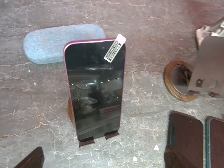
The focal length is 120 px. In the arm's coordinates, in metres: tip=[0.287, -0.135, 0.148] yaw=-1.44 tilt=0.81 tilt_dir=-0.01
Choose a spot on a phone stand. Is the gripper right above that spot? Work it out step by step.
Phone stand: at (86, 142)
Where the gripper would land: (93, 141)
Gap right in the image ≈ -0.010 m
Gap up in the image ≈ -0.003 m
Image right, in the arm's axes = (cos(yaw), sin(yaw)) = (cos(-1.44), sin(-1.44)) = (0.130, -0.991)
Image up, in the arm's axes = (-sin(yaw), cos(yaw)) = (0.991, 0.130)
Move = gap right × image right + gap up × image up = -0.010 × (0.130, -0.991) + (-0.003) × (0.991, 0.130) = (-0.004, 0.010) m
Target = tip + move = (0.287, -0.135) + (-0.004, 0.010) = (0.283, -0.125) m
Length of the move = √((-0.004)² + 0.010²) = 0.011 m
Lined up (within 0.02 m)? 0.011 < 0.02, so yes
